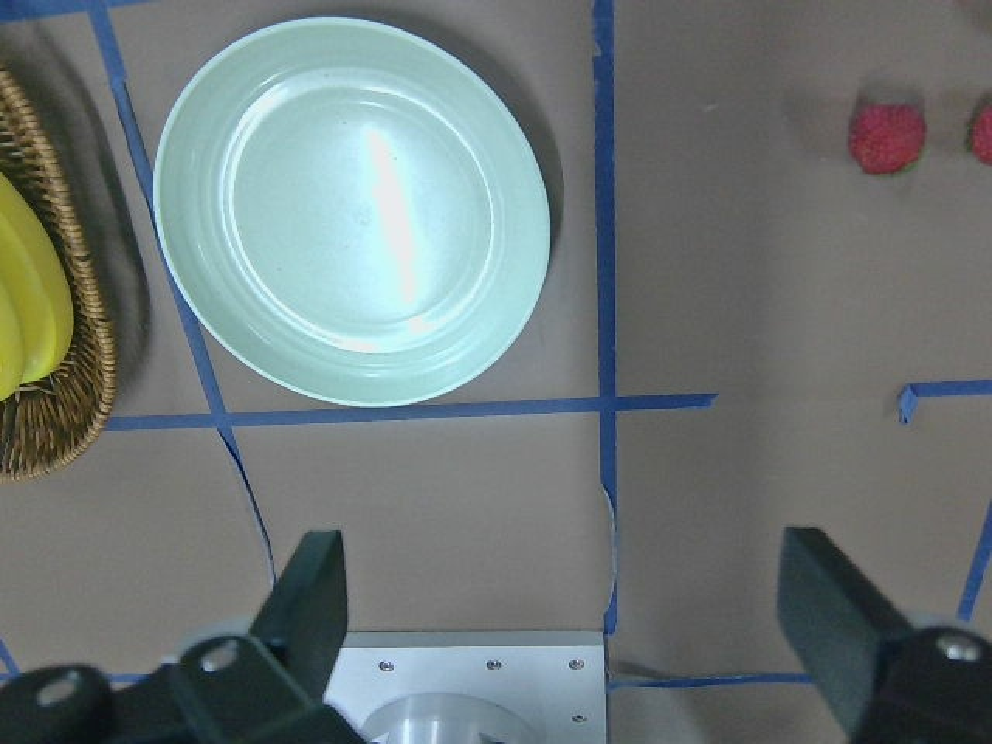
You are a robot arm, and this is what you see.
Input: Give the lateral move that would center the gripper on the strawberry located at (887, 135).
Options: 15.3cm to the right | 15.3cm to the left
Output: 15.3cm to the right
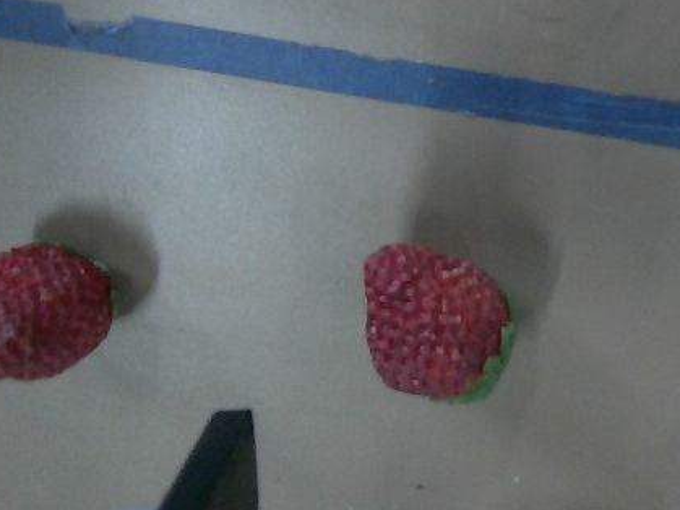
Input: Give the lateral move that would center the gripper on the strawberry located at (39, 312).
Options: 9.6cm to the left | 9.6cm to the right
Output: 9.6cm to the left
